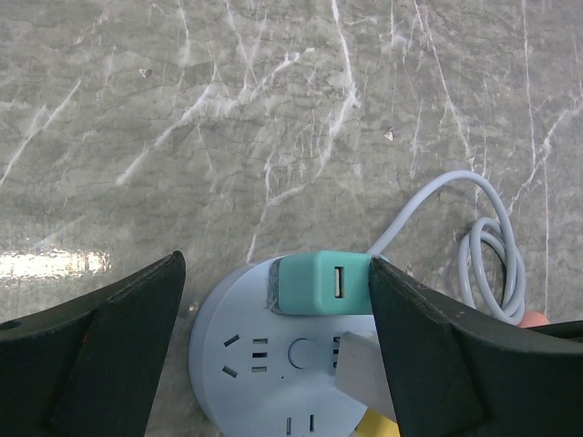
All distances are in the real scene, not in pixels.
The straight-line distance between pixel (494,343) and pixel (166,299) is 103 mm.
Pixel (166,299) is at a depth of 127 mm.
As far as I can tell, pixel (437,372) is 83 mm from the camera.
